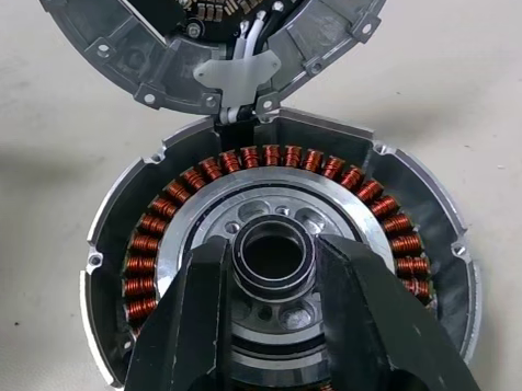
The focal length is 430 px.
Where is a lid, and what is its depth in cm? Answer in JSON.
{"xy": [214, 29], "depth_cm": 11.1}
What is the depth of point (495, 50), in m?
0.17
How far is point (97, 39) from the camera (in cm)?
10.2
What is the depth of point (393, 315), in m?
0.07
